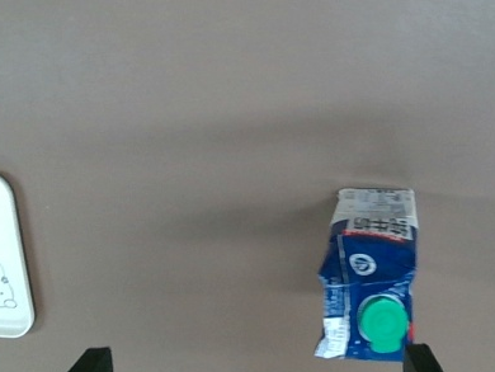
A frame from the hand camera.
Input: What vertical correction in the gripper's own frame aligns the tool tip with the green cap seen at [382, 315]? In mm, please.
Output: Move the gripper 53 mm down.
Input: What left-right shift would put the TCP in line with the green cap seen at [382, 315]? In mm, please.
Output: Probably 73 mm right.
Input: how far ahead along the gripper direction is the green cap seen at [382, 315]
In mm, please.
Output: About 157 mm, forward only.
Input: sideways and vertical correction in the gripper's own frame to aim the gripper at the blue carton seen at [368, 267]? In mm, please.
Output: Move 66 mm right and 25 mm down.
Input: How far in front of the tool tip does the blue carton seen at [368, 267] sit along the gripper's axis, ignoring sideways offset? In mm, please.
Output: 176 mm or so.
